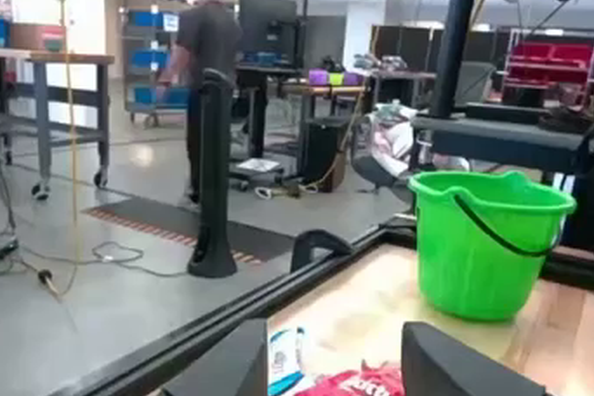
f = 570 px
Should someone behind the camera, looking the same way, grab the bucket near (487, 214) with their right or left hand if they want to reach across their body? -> left
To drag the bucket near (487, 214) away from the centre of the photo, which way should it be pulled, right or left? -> right
